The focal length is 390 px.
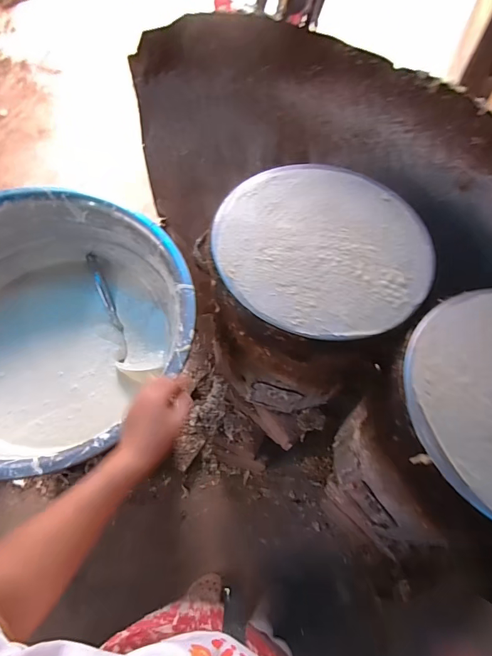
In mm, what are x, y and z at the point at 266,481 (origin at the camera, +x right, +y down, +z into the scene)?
(71, 525, 1304)

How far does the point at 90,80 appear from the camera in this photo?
2.316 m

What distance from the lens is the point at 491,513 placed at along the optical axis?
46.9cm

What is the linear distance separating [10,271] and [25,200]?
0.548ft

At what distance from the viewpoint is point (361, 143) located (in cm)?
92.0

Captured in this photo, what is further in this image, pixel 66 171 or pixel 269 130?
pixel 66 171

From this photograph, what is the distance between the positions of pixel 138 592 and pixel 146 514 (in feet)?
0.756

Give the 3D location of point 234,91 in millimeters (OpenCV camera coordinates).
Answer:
(-26, -535, 927)

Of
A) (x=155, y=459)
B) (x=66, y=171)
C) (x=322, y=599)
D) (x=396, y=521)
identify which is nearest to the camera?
(x=155, y=459)

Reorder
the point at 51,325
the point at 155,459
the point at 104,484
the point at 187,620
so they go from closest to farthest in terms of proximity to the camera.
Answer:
the point at 104,484 < the point at 155,459 < the point at 187,620 < the point at 51,325

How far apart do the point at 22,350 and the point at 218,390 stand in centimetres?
50.8

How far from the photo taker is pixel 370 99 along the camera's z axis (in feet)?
2.688

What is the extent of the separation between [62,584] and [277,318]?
0.416m

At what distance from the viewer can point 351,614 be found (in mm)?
1139

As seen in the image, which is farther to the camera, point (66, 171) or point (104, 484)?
point (66, 171)

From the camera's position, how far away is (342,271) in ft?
2.118

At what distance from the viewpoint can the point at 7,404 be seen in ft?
2.561

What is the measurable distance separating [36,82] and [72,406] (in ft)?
7.665

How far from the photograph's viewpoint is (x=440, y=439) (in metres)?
0.515

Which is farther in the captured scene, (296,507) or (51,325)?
(296,507)

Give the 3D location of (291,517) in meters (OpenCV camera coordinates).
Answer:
(0.152, 0.629, 1.264)

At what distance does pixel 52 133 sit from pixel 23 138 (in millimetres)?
145

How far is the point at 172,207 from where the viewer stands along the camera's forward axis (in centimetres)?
118.7
